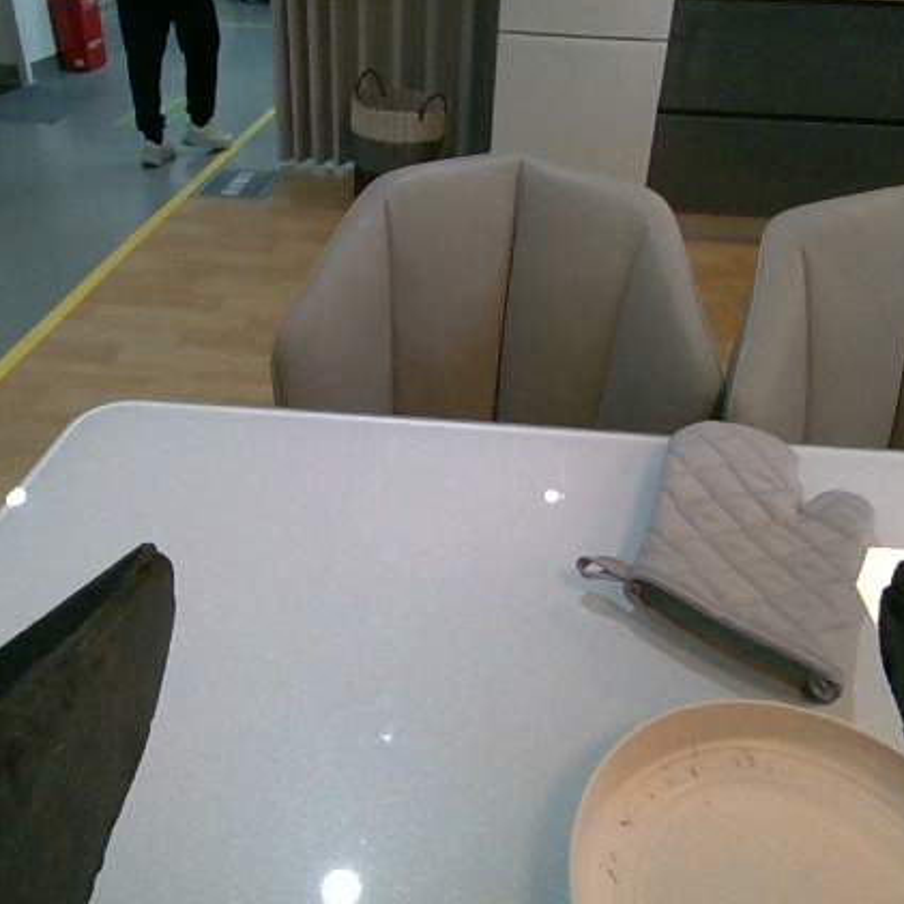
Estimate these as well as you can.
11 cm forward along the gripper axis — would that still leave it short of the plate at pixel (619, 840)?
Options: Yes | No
Yes
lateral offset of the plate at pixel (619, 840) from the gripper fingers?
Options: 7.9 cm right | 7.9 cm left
7.9 cm right
